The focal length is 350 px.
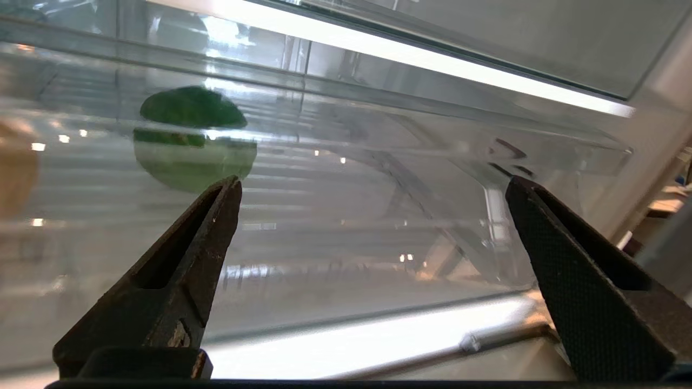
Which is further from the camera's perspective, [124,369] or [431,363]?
[431,363]

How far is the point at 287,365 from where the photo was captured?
22.1 centimetres

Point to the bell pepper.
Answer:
(192, 138)

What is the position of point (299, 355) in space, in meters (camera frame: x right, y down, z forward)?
(-0.033, 0.104, 0.221)

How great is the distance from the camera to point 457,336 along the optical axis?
0.276 m

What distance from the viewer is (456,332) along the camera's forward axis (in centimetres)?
27.4

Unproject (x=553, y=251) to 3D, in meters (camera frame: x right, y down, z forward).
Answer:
(0.055, 0.016, 0.093)

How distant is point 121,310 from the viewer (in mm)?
67

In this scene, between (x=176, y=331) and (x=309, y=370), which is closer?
(x=176, y=331)

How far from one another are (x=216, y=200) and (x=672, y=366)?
0.371 ft

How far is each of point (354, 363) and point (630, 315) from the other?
0.206 m

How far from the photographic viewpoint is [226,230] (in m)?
0.107

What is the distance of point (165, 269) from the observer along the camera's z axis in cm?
8.3

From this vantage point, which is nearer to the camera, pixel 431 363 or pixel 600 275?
pixel 600 275

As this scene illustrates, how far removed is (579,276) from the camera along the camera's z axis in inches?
3.28

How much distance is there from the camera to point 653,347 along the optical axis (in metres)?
0.064

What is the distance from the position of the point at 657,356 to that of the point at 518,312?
0.260m
